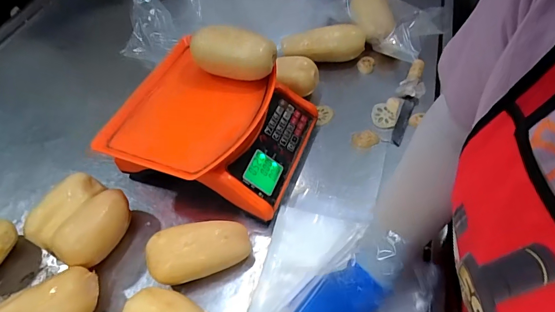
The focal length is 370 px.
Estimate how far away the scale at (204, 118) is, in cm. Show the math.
Edge pixels: (129, 95), (302, 155)
Actual size ≈ 31.1 cm
Apparent size = √((302 - 129)² + (155 - 95)²) = 183 px
Depth = focal length × actual size / apparent size = 370 × 31.1 / 183 = 62.9 cm
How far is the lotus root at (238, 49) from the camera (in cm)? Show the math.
Edge pixels: (189, 42), (275, 63)
Actual size ≈ 14.2 cm
Apparent size = √((275 - 189)² + (63 - 42)²) = 89 px
Depth = focal length × actual size / apparent size = 370 × 14.2 / 89 = 59.0 cm
